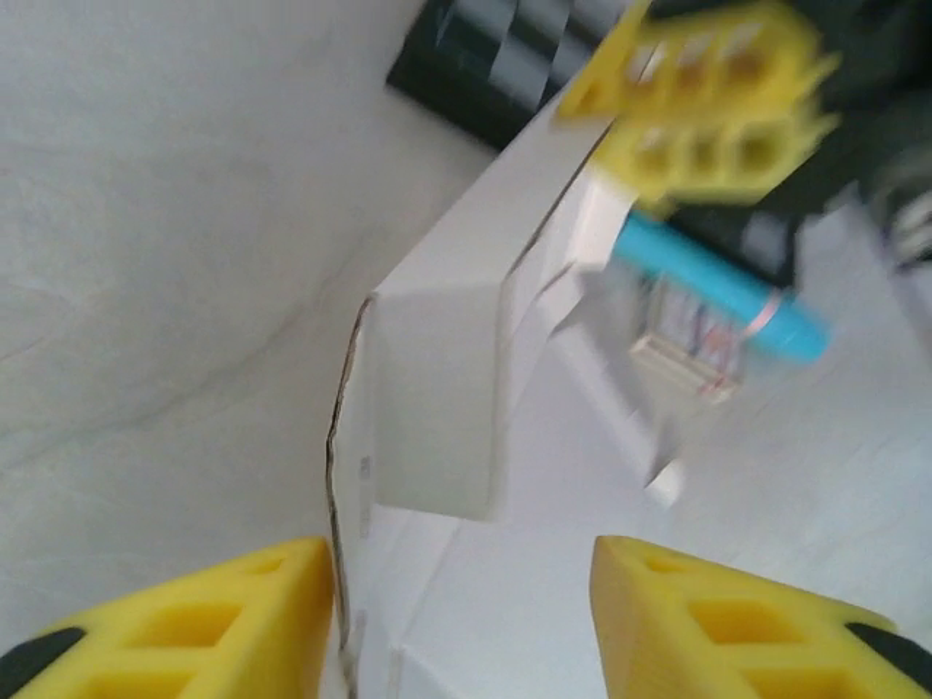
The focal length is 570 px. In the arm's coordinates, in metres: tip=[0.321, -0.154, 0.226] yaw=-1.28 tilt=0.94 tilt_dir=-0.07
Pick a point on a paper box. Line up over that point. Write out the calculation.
Paper box: pixel (437, 395)
Spot straight below the gripper: (266, 585)
Offset right in the image ≈ -0.008 m (measured parallel to the ground, though from here the point appears right of the landing spot)
Offset up in the image ≈ 0.026 m
Image right, in the arm's axes = (cos(yaw), sin(yaw)) = (cos(-1.28), sin(-1.28)) = (0.287, -0.958)
Image up, in the arm's axes = (-sin(yaw), cos(yaw)) = (0.958, 0.287)
Move = offset right * image right + offset up * image up = -0.008 * (0.287, -0.958) + 0.026 * (0.958, 0.287) = (0.023, 0.015) m
Target = tip + move = (0.321, -0.154) + (0.023, 0.015) = (0.344, -0.139) m
Length of the move = sqrt(0.023^2 + 0.015^2) = 0.027 m
Already lined up (within 0.02 m)? 0.027 >= 0.02, so no
